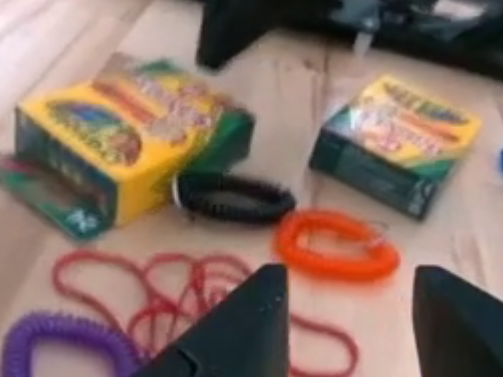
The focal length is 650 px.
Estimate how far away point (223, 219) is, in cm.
30.9
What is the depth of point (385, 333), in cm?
28.0
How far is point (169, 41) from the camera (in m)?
0.455
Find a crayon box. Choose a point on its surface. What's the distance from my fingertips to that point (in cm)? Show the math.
Where the fingertips would meet: pixel (356, 299), depth ≈ 11.0 cm
Crayon box: pixel (395, 141), depth ≈ 36.0 cm
Forward = object depth - fingertip depth = 36.0 - 11.0 = 25.0 cm
Right of the fingertips ≈ 4.5 cm
Down from the fingertips ≈ -4.4 cm
Total distance = √(forward² + right² + down²) = √(25.0² + 4.5² + (-4.4)²) = 25.8 cm
